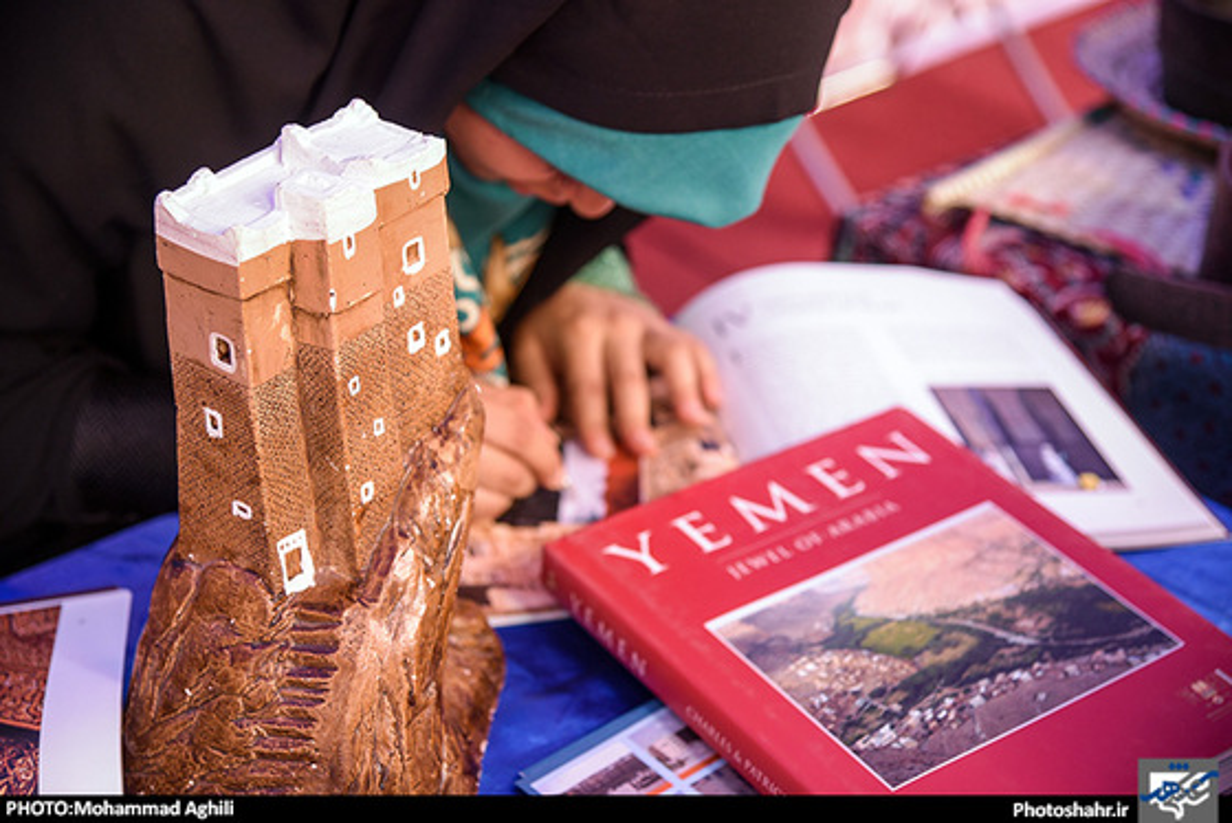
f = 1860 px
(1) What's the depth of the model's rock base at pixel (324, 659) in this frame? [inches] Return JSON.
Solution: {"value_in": 32.4}
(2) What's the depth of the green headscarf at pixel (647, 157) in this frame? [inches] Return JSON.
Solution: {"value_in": 40.3}
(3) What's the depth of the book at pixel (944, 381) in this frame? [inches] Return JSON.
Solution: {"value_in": 50.5}
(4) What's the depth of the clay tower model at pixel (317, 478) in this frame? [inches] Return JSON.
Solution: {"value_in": 31.5}
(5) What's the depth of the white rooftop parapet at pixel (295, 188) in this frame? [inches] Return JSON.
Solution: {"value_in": 29.1}
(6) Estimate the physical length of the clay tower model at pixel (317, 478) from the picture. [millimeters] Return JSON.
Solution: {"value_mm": 290}
